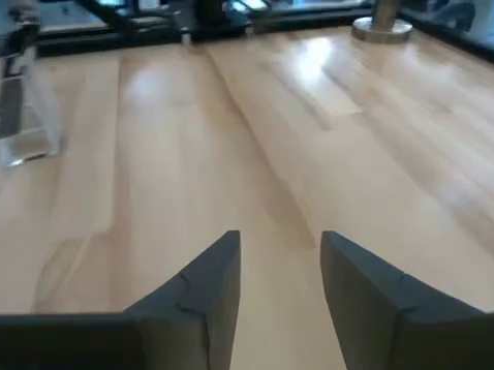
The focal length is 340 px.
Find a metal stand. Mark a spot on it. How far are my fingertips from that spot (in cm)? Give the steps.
Where the fingertips would meet: at (284, 245), depth: about 10.9 cm
Metal stand: at (382, 29), depth: about 56.0 cm
Ahead = object depth - fingertip depth = 56.0 - 10.9 = 45.1 cm
Right of the fingertips: about 20.9 cm
Down from the fingertips: about -28.6 cm
Distance = sqrt(ahead^2 + right^2 + down^2) = sqrt(45.1^2 + 20.9^2 + (-28.6)^2) = 57.3 cm
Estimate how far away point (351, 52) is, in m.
0.524
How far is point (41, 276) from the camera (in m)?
0.222
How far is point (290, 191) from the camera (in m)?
0.282
